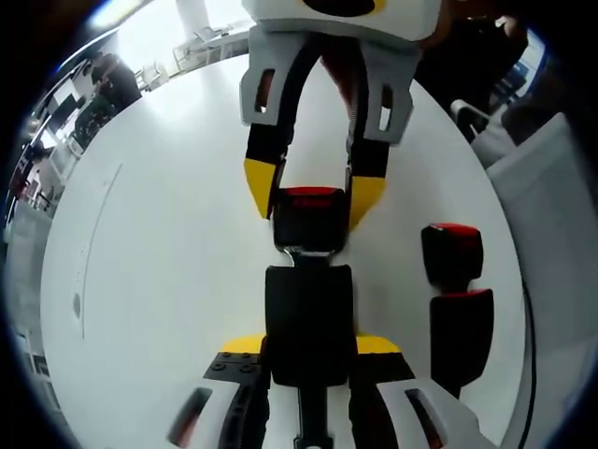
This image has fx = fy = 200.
From where the picture was taken, the surface at (282, 191) is about 13.0 cm away.
From the look of it, the surface at (279, 393) is 10.9 cm from the camera.
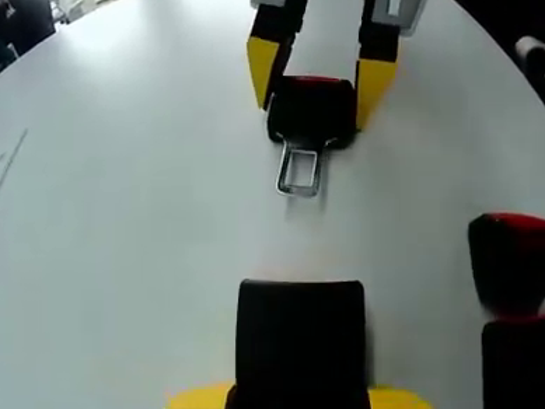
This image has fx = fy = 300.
From where the picture was taken, the surface at (415, 388) is about 10.7 cm away.
From the look of it, the surface at (304, 2) is 15.2 cm from the camera.
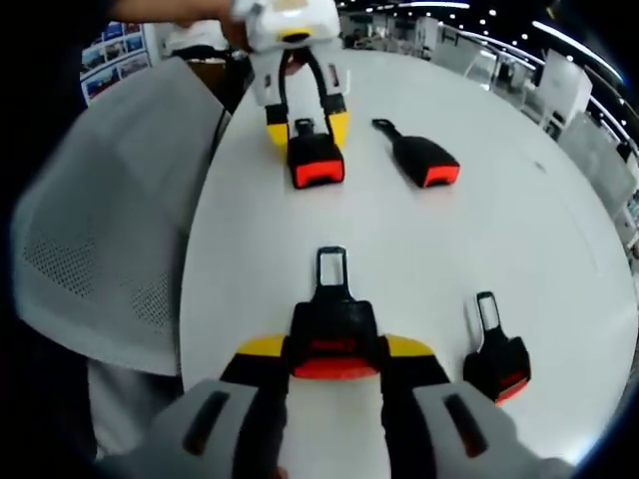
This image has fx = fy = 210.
From where the picture was taken, the surface at (436, 290) is about 13.8 cm away.
From the look of it, the surface at (312, 287) is 14.4 cm from the camera.
